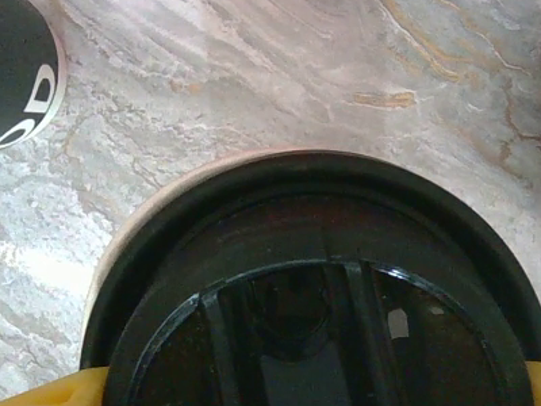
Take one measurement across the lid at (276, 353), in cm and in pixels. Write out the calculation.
Real size: about 6.3 cm
Endpoints: (112, 353), (521, 353)
Size in pixels = 521 - 112 = 409 px
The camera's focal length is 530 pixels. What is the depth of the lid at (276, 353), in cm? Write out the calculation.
Distance = focal length * real size / size in pixels = 530 * 6.3 / 409 = 8.2 cm
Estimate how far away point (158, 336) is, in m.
0.078
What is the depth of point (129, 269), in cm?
9.6
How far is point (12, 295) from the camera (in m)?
0.221
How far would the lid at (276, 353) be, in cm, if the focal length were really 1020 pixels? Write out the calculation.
Distance = focal length * real size / size in pixels = 1020 * 6.3 / 409 = 15.7 cm
